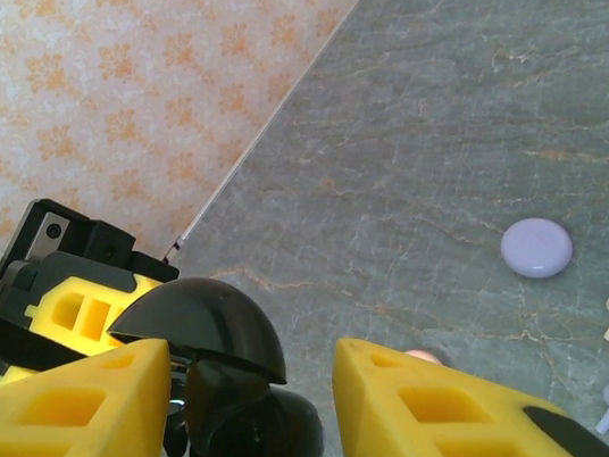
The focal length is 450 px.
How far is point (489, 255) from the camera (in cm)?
38.9
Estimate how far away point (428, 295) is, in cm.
40.7
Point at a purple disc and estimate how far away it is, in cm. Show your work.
Position in the image: (536, 250)
Opposite edges: (536, 218), (536, 277)
Apparent size = 277 − 218 = 59 px
Actual size ≈ 4.8 cm
Distance = focal length × actual size / apparent size = 450 × 4.8 / 59 = 36.6 cm
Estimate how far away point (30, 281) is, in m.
0.144
